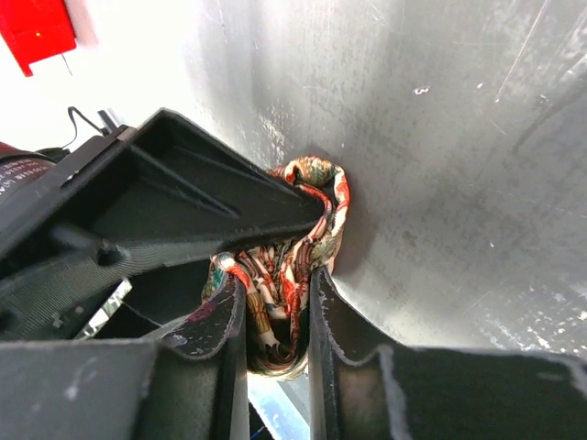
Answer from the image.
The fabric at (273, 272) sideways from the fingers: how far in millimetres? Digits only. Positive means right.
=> -4
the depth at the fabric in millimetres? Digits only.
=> 133
